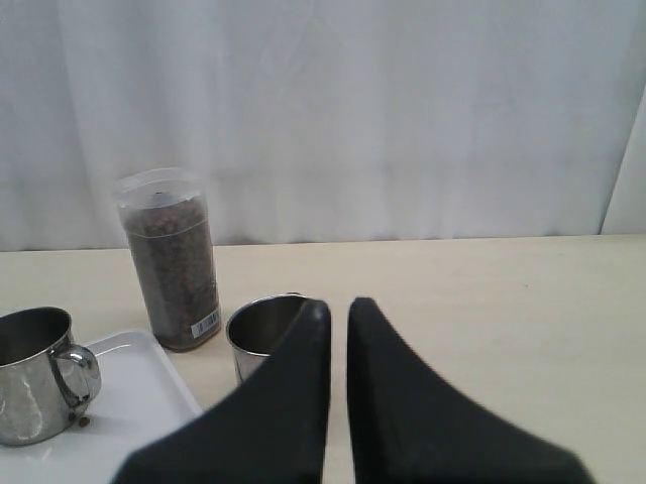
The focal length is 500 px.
From where this photo was taken, how far away is the spot at pixel (35, 460)? I need it in centimetres. Answer in a sentence.
Answer: Measured from the camera, the spot at pixel (35, 460) is 38.5 centimetres away.
Which is closer to the camera if you compare the spot at pixel (630, 122) and the spot at pixel (498, 354)? Answer in a sentence.
Answer: Comparing the spot at pixel (630, 122) and the spot at pixel (498, 354), the smaller distance from the camera belongs to the spot at pixel (498, 354).
In this image, which is closer: the spot at pixel (531, 408) or the spot at pixel (550, 82)? Answer in a sentence.
Answer: The spot at pixel (531, 408) and the spot at pixel (550, 82) differ in depth, and the closer of them is the spot at pixel (531, 408).
What depth does the camera see the spot at pixel (482, 92) at? I need it in centimetres. Answer in a sentence.
Answer: From where the picture was taken, the spot at pixel (482, 92) is about 61.8 centimetres away.
